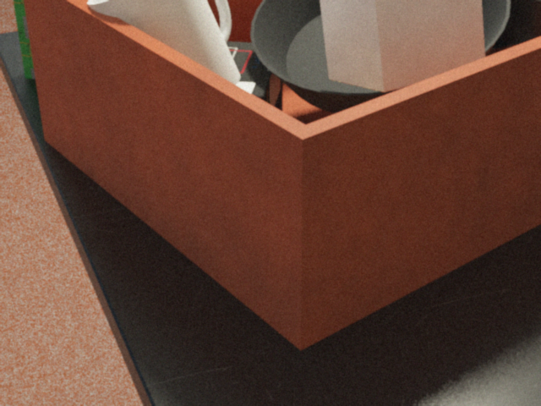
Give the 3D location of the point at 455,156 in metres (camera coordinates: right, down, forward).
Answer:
(0.134, -0.033, 0.712)

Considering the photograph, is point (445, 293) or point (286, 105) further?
point (286, 105)

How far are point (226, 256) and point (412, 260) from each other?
0.140 meters

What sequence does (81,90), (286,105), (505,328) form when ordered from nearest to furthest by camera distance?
(505,328)
(81,90)
(286,105)

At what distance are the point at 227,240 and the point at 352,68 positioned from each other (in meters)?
0.190

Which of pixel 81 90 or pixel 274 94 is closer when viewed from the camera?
pixel 81 90

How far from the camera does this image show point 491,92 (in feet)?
2.316

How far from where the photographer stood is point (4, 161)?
230.1 centimetres

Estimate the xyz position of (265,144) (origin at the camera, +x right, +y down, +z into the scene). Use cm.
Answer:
(-0.3, -3.8, 64.0)

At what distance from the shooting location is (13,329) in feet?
5.831

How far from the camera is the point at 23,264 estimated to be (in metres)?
1.948

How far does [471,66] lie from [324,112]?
32.0 cm

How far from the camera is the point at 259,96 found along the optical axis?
2.853 feet

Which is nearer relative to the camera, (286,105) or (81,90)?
(81,90)

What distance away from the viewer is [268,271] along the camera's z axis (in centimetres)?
69.4

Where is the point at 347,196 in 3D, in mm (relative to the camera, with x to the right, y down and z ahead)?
(51, -4, 654)

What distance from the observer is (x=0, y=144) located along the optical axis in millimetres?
2372

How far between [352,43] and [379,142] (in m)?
0.173

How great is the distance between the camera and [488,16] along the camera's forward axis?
3.005ft

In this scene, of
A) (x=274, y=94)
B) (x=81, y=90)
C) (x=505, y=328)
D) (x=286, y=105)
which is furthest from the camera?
(x=286, y=105)

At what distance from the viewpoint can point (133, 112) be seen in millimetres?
784

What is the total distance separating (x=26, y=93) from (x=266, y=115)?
499 millimetres

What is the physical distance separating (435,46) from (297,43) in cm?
20.9
